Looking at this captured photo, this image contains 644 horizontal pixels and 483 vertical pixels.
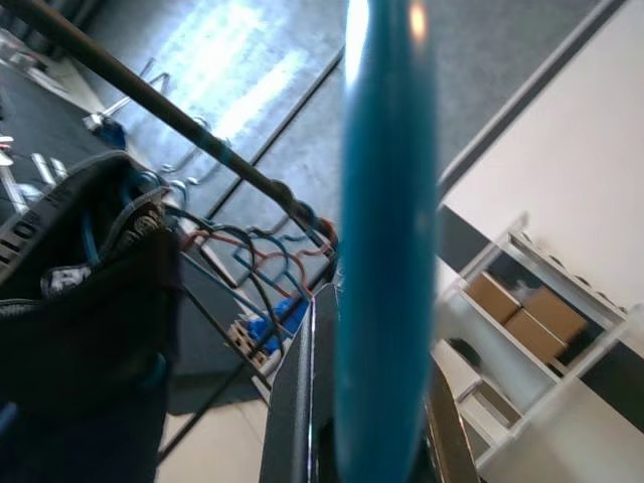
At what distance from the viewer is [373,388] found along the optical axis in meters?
0.063

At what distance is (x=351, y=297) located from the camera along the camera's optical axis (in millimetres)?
62

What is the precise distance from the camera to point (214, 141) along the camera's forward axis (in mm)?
429

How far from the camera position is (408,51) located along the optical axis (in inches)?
2.21

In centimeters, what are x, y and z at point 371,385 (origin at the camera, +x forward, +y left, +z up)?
(6.3, -0.8, -2.4)

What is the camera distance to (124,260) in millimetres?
327

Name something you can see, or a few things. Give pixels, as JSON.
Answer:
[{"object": "hanger", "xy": [387, 252]}]

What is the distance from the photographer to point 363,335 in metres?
0.061

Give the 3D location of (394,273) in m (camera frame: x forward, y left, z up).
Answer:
(0.058, -0.010, -0.006)

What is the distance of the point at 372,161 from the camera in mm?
56

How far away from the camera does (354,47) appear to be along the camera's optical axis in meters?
0.062

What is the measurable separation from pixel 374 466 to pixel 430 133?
0.178 feet

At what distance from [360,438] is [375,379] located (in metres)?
0.012

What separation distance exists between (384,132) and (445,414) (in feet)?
0.172
